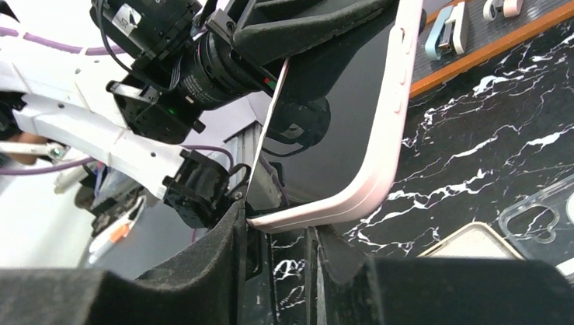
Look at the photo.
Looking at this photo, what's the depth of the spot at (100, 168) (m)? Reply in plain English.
The camera sees the spot at (100, 168) at a depth of 0.986 m.

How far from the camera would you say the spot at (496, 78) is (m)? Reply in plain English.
In this image, the depth of the spot at (496, 78) is roughly 0.426 m.

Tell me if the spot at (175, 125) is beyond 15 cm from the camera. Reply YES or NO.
YES

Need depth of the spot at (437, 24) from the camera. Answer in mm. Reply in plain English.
Measured from the camera, the spot at (437, 24) is 499 mm away.

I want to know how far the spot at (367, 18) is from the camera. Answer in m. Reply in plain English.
In this image, the depth of the spot at (367, 18) is roughly 0.136 m.

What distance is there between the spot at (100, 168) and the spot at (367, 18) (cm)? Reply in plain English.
A string stretched from the spot at (100, 168) to the spot at (367, 18) would measure 102.8 cm.

